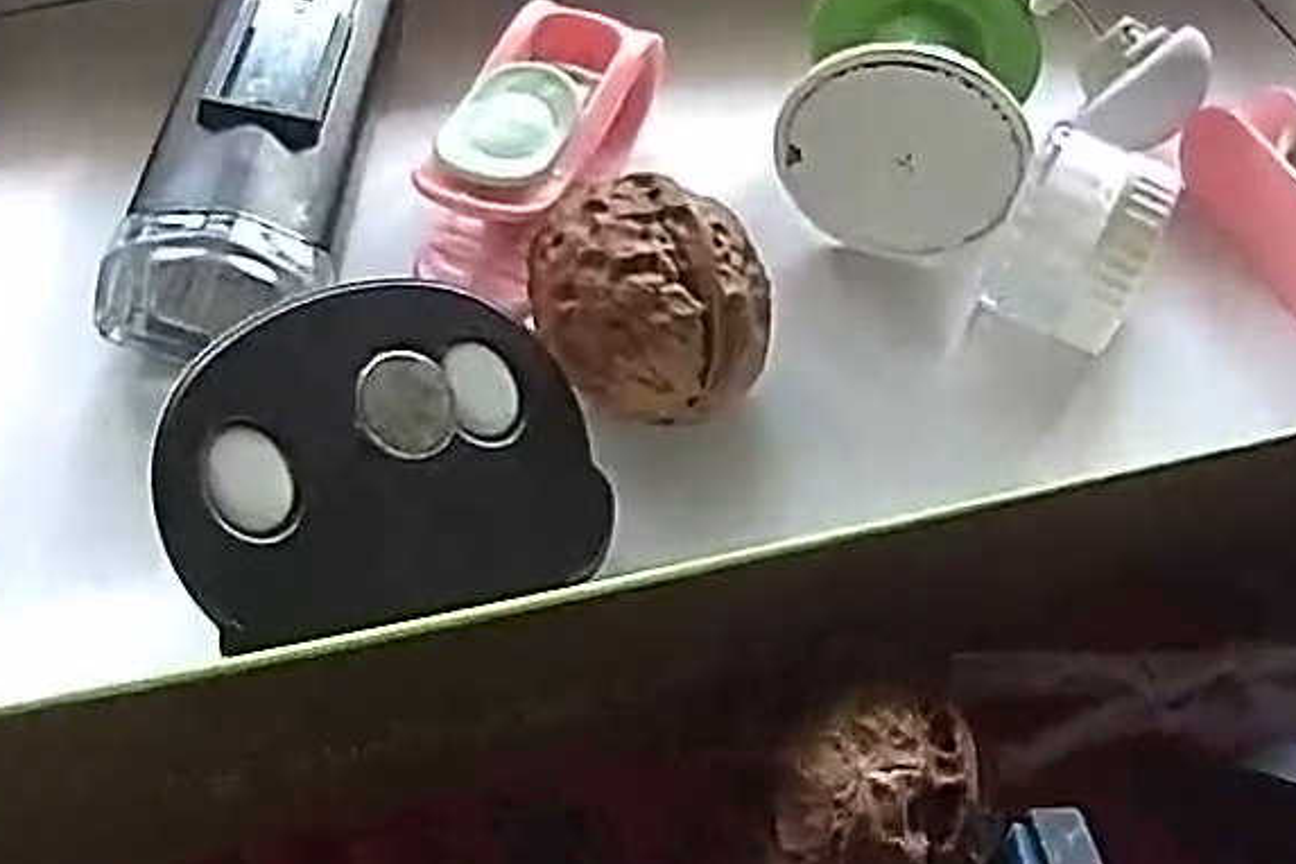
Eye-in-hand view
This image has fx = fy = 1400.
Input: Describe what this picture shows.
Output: Several small items, including a brown walnut, a flat black piece with silvery discs and some pink and clear plastic objects, sit on a white surface, with another wrinkled brown nut below its edge.
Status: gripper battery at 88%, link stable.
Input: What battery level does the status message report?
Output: The gripper battery is at 88%.
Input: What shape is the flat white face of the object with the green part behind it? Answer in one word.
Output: Round
Input: How wide does the hand have to open to take the walnut @ (650, 297)? Reply in plain English.
Output: The width across the walnut @ (650, 297) works out to 2.6 centimeters.
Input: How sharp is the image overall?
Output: Somewhat soft and blurry
